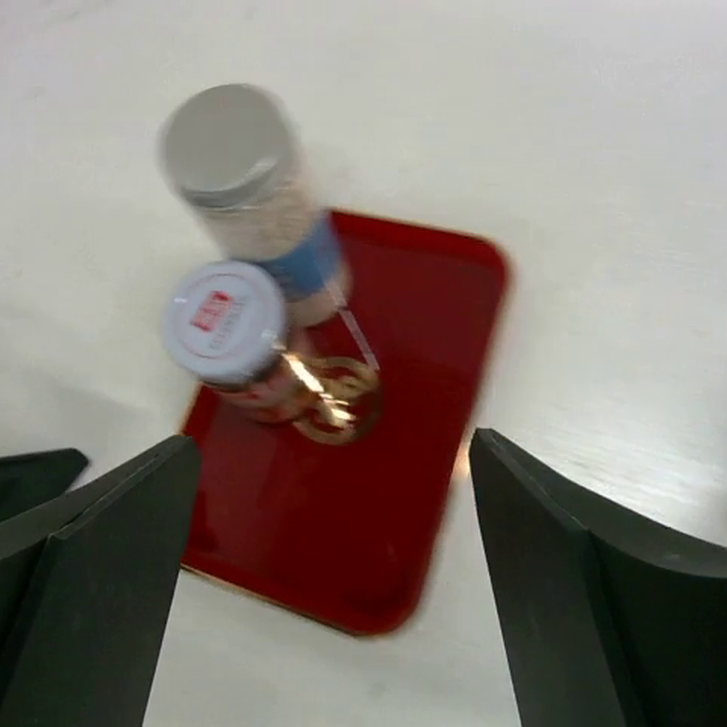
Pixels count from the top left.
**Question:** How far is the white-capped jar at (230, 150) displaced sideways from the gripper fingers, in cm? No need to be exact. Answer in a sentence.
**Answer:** The lateral shift required before the jaws line up with the white-capped jar at (230, 150) is 4cm to the left.

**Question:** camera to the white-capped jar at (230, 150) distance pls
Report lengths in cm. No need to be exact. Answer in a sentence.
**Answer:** The camera is separated from the white-capped jar at (230, 150) by 25cm.

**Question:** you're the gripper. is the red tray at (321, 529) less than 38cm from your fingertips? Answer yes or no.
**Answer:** yes

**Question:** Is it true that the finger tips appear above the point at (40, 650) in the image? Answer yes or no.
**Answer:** Yes.

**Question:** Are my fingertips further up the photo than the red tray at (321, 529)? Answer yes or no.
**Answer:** Yes.

